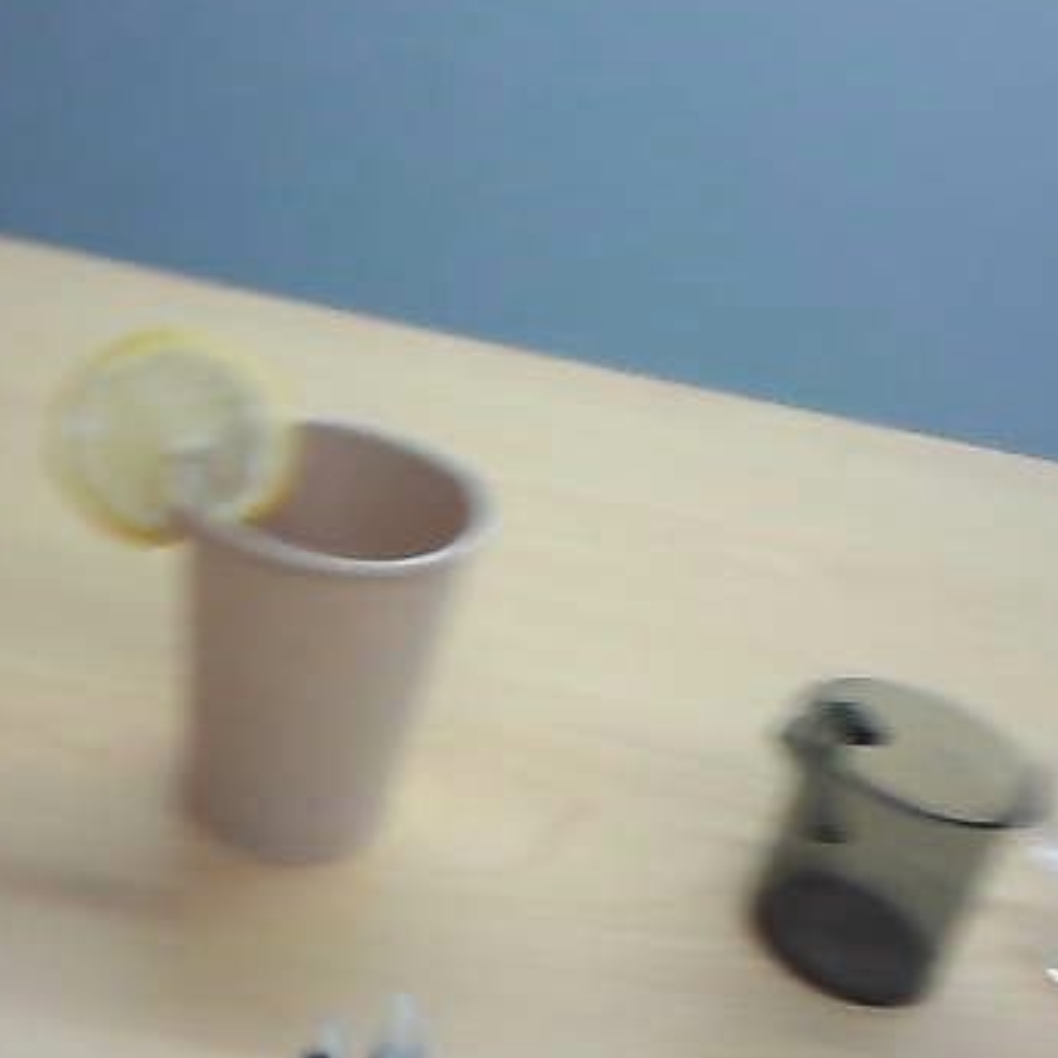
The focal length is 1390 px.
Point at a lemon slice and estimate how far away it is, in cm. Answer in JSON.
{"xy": [167, 437], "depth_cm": 31.5}
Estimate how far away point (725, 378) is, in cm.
74.9
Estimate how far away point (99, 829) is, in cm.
34.1
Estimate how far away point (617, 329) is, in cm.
72.6
